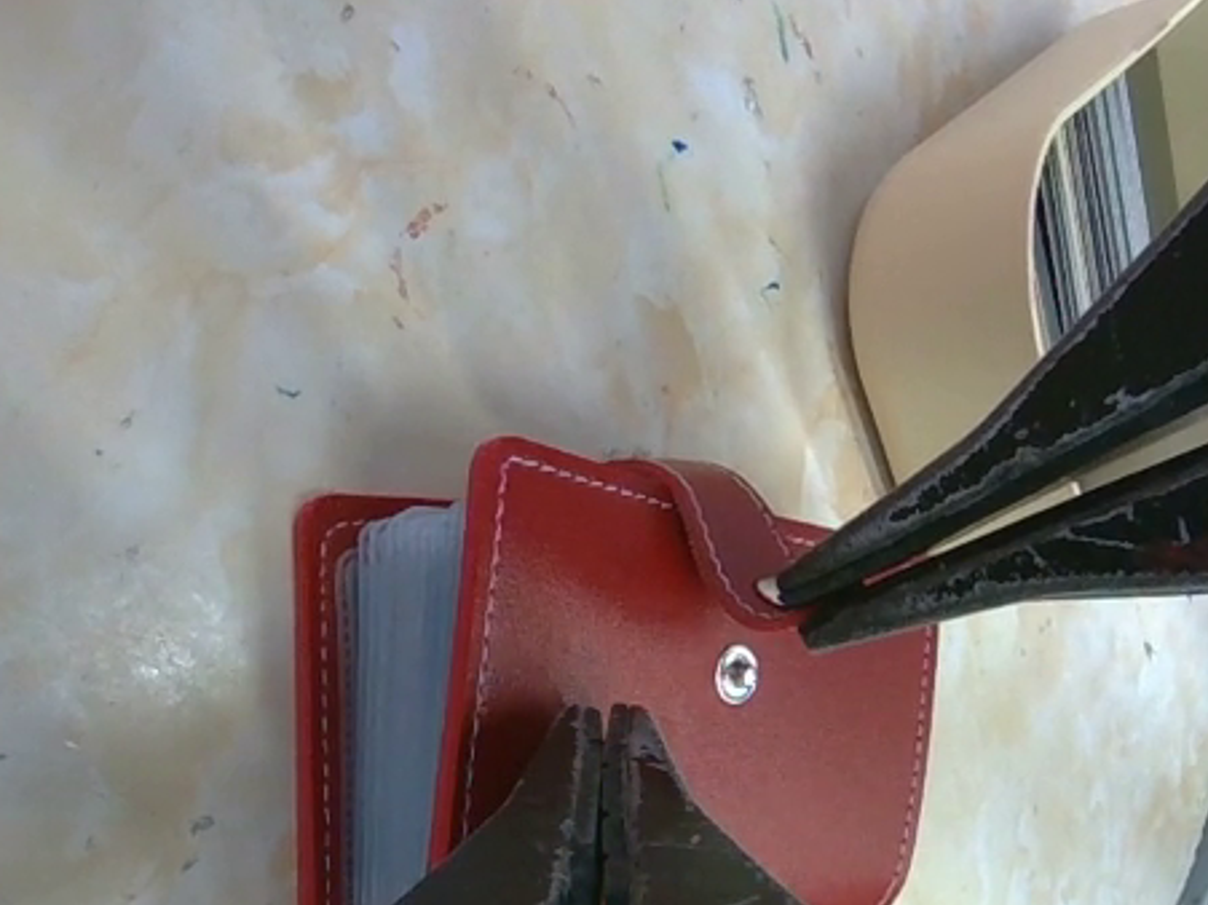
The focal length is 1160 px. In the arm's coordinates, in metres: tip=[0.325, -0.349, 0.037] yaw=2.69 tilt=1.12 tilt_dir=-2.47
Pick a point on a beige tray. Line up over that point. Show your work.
Beige tray: at (946, 336)
Spot straight below the gripper: (464, 726)
Gap right in the picture ≈ 0.095 m
Gap up in the picture ≈ 0.073 m
Picture right, in the arm's axes = (cos(yaw), sin(yaw)) = (cos(2.69), sin(2.69)) = (-0.900, 0.436)
Picture up, in the arm's axes = (-sin(yaw), cos(yaw)) = (-0.436, -0.900)
Move = gap right × picture right + gap up × picture up = 0.095 × (-0.900, 0.436) + 0.073 × (-0.436, -0.900) = (-0.117, -0.024) m
New position = tip + move = (0.325, -0.349) + (-0.117, -0.024) = (0.208, -0.373) m
Distance to move = √((-0.117)² + (-0.024)²) = 0.119 m
Lined up before the move (within 0.02 m)? 0.119 ≥ 0.02, so no
